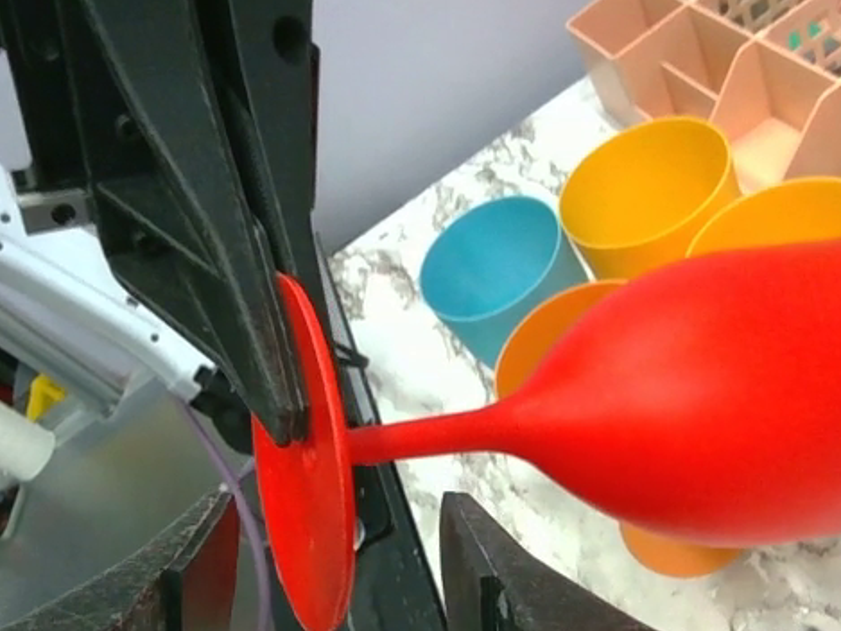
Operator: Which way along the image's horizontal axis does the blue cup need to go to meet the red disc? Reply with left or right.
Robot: left
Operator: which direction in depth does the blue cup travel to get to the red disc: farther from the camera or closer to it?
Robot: closer
